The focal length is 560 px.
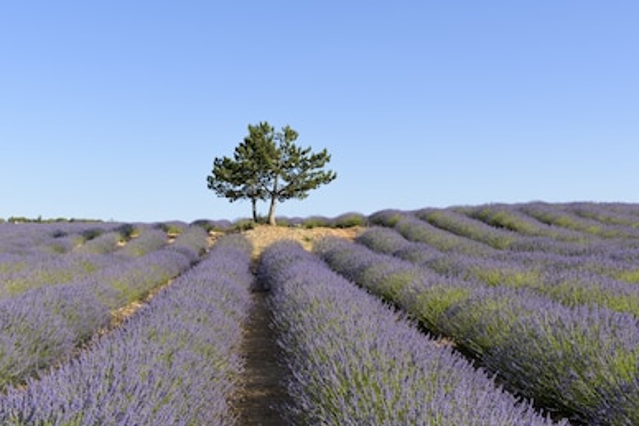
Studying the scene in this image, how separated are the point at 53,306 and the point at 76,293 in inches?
24.8

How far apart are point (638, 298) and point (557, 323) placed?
79.1 inches

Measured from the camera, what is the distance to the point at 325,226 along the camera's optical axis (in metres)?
22.9

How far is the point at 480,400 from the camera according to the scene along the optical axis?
7.93 feet

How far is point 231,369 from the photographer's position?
3.85m

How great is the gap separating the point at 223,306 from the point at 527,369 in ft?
9.80

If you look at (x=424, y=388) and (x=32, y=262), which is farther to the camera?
(x=32, y=262)

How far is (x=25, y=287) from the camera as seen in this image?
698 centimetres

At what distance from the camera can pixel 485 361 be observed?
15.1 feet

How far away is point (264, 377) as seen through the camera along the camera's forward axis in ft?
15.8

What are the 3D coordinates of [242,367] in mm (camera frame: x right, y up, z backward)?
(-668, -1348, -4778)

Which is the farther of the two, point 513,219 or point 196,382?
point 513,219

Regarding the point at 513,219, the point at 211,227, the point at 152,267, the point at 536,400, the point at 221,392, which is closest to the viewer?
the point at 221,392

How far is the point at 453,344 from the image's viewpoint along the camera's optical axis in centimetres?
557

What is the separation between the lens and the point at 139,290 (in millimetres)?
8114

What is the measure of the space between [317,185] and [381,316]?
2046 centimetres

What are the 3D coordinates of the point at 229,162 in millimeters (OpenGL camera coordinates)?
(-3882, 2157, -24101)

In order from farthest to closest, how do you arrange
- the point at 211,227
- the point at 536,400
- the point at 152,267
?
1. the point at 211,227
2. the point at 152,267
3. the point at 536,400

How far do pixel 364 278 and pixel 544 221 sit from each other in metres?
11.2

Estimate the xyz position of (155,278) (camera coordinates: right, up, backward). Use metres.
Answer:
(-2.72, -1.10, -9.08)

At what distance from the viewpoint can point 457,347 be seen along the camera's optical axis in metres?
5.53

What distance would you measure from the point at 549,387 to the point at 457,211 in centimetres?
1844

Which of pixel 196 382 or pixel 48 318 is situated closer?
pixel 196 382
